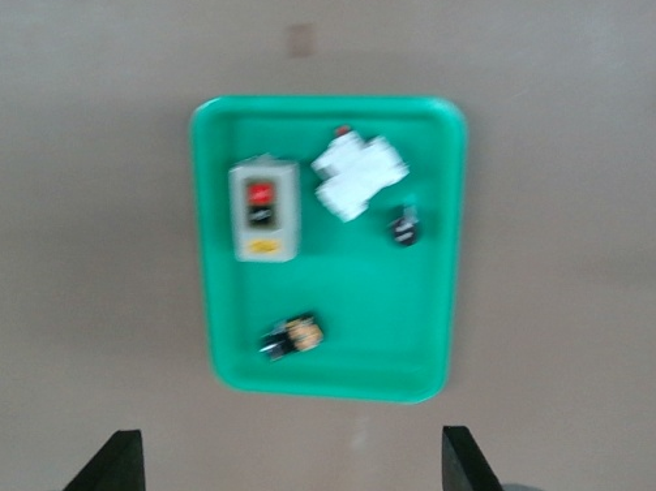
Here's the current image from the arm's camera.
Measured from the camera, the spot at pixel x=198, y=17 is 48.5 centimetres away.
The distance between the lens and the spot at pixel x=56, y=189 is 56.6 centimetres.
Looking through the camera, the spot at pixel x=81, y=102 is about 52.8 centimetres away.
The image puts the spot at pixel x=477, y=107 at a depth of 48.0 centimetres.
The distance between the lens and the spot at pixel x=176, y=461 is 67.8 centimetres.
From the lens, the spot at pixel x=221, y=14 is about 48.2 centimetres away.
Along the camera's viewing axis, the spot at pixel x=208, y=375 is 62.4 centimetres out.
